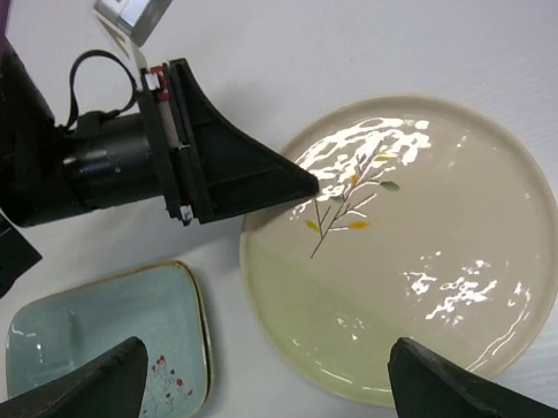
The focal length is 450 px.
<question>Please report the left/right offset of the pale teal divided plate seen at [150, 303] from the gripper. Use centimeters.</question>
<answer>Approximately 10.4 centimeters left.</answer>
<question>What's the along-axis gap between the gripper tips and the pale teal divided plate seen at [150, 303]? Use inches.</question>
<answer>Around 6.5 inches to go.</answer>
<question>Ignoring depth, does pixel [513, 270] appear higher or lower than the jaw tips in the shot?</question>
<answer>In the shot, pixel [513, 270] appears higher than the jaw tips.</answer>
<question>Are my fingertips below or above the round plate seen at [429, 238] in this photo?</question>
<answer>In the photo, the fingertips are below the round plate seen at [429, 238].</answer>
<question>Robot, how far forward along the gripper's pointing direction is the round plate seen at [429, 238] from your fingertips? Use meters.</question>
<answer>0.154 meters.</answer>
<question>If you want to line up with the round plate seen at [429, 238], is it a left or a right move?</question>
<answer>Going by the photo, right.</answer>
